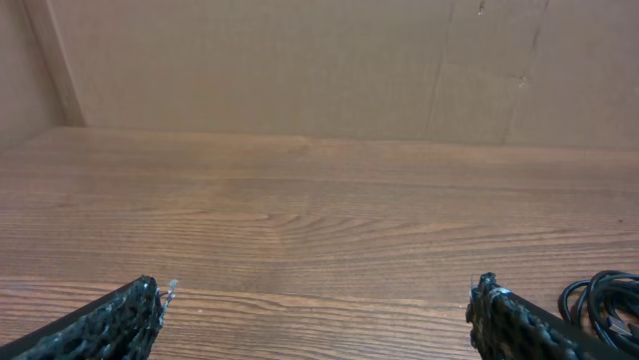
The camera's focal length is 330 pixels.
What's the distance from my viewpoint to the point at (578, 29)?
About 51.2 centimeters.
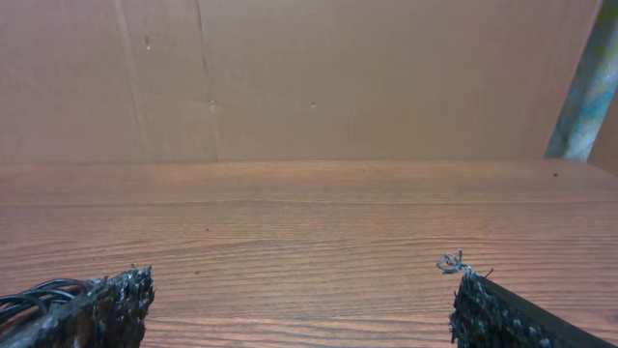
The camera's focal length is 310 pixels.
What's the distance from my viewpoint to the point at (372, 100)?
About 58.6 centimeters.
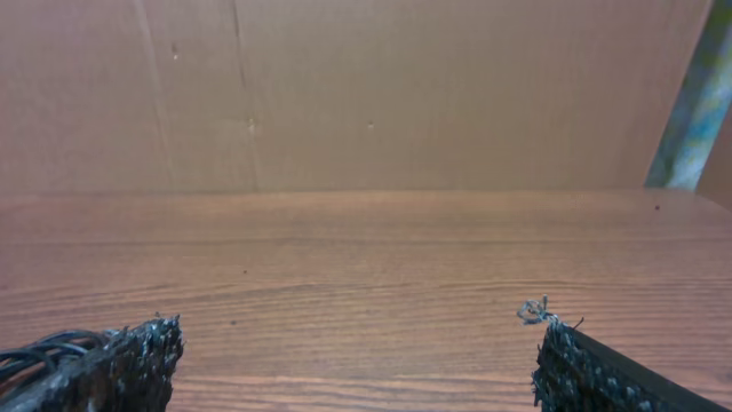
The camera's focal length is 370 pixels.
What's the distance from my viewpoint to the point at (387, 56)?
About 54.8 centimeters.
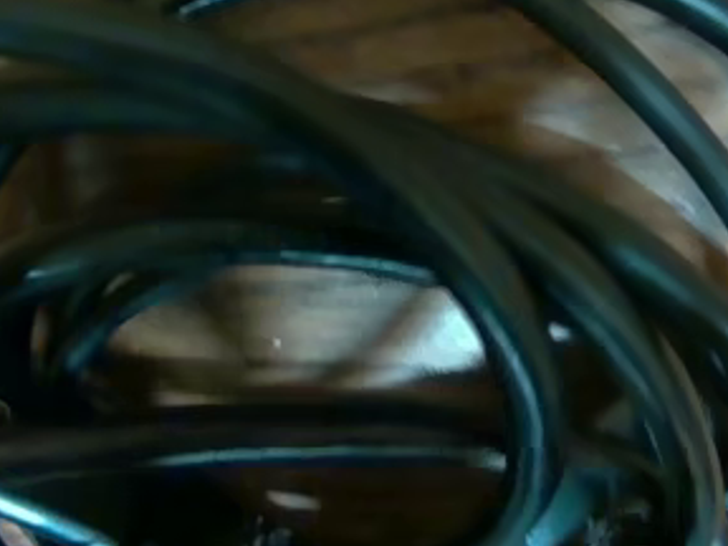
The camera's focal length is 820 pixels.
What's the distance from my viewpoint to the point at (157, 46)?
About 6.5 centimeters.
